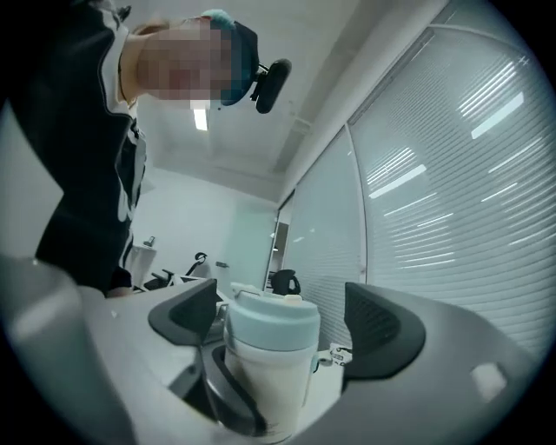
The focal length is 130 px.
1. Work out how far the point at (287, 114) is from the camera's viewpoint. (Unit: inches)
About 69.3in.
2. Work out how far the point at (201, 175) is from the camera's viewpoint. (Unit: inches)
About 98.6in.
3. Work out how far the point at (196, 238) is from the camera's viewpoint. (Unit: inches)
About 83.5in.
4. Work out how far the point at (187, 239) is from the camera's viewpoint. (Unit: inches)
About 81.2in.
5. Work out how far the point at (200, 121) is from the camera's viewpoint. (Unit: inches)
About 58.1in.
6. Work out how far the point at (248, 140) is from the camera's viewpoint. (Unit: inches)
About 97.4in.
